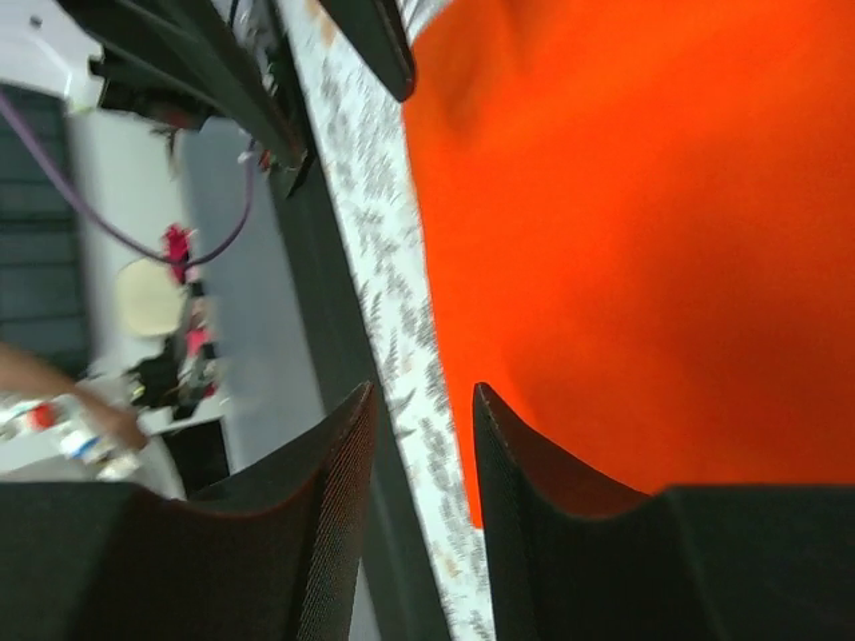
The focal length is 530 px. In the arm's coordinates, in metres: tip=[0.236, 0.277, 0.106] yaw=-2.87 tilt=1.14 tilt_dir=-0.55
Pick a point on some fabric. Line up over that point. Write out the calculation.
Fabric: pixel (633, 167)
Where the gripper would land: (578, 366)
Gap right in the image ≈ 0.020 m
Gap up in the image ≈ 0.066 m
Image right, in the arm's axes = (cos(yaw), sin(yaw)) = (cos(-2.87), sin(-2.87)) = (-0.963, -0.268)
Image up, in the arm's axes = (-sin(yaw), cos(yaw)) = (0.268, -0.963)
Move = gap right · image right + gap up · image up = 0.020 · (-0.963, -0.268) + 0.066 · (0.268, -0.963) = (-0.002, -0.069) m
New position = tip + move = (0.236, 0.277) + (-0.002, -0.069) = (0.234, 0.208) m
Distance to move = √((-0.002)² + (-0.069)²) = 0.069 m
Already lined up (within 0.02 m)? 0.069 ≥ 0.02, so no
